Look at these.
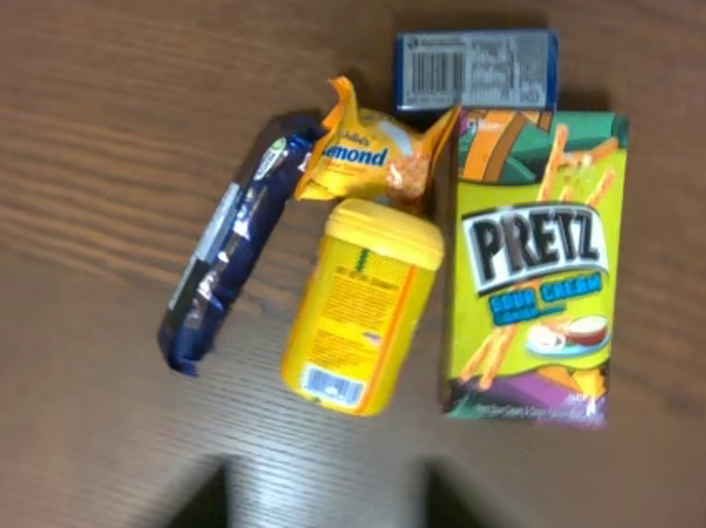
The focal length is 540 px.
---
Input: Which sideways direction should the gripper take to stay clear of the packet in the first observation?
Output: left
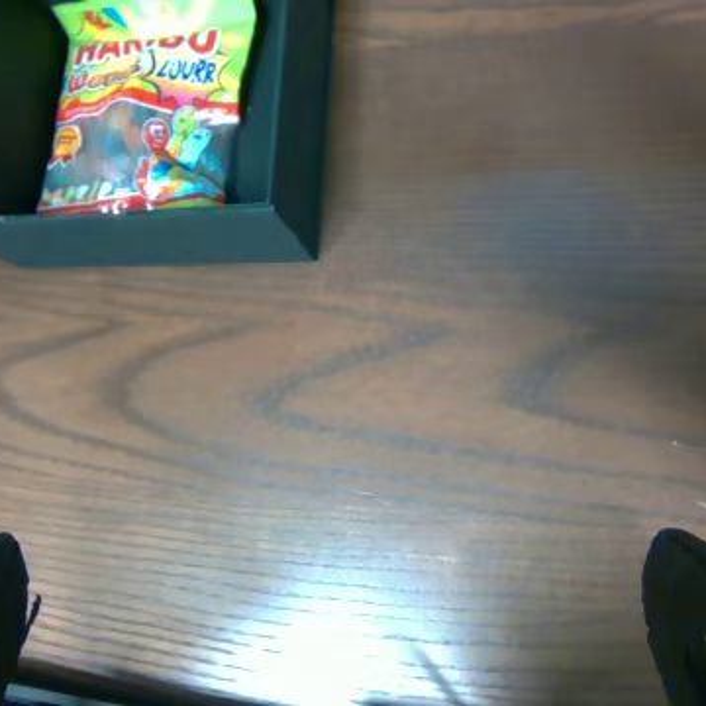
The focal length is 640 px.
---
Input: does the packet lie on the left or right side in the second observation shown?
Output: left
